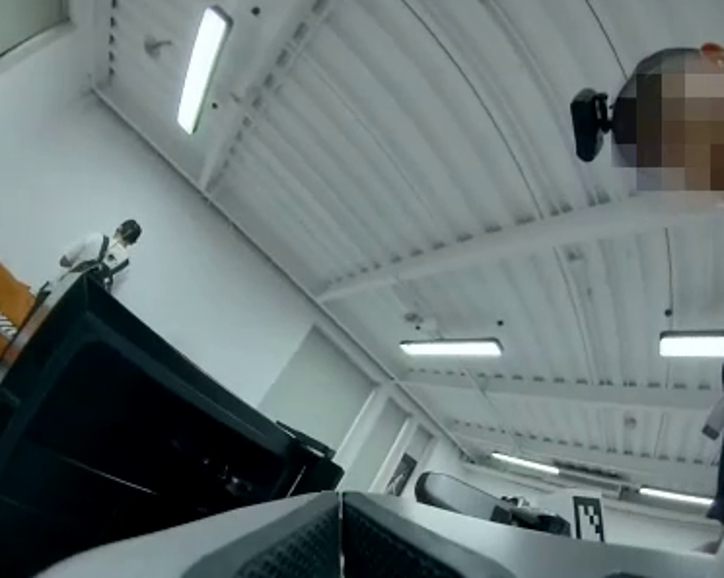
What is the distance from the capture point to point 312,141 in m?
2.242

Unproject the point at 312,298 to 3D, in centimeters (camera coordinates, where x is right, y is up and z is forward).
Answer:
(-62.6, -11.4, 370.3)

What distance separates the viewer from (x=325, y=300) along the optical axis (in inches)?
143.88

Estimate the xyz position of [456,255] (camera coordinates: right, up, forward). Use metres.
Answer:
(0.698, 0.257, 2.190)

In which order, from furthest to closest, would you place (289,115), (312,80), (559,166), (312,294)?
(312,294), (289,115), (312,80), (559,166)

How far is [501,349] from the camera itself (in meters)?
2.415

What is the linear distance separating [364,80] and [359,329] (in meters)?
3.025

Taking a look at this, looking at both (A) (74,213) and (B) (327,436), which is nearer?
(A) (74,213)

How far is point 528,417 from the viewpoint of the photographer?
3.471 meters

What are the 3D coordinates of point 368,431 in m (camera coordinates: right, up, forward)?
(0.127, -2.103, 4.036)

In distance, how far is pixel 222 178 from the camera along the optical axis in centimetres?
303.9

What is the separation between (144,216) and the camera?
2655mm

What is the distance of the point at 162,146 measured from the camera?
9.096 ft

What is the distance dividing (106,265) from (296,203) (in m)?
1.765

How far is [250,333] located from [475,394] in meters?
2.983

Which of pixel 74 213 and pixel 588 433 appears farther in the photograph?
pixel 588 433

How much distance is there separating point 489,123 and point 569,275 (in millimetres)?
1165

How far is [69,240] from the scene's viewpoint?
211.3cm

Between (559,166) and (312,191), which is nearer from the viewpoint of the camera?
(559,166)

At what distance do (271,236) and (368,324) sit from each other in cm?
169.1

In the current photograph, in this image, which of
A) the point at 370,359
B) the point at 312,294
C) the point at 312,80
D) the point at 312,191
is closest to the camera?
the point at 312,80

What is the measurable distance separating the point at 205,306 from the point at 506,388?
139.92 inches

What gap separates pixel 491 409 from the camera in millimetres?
3691
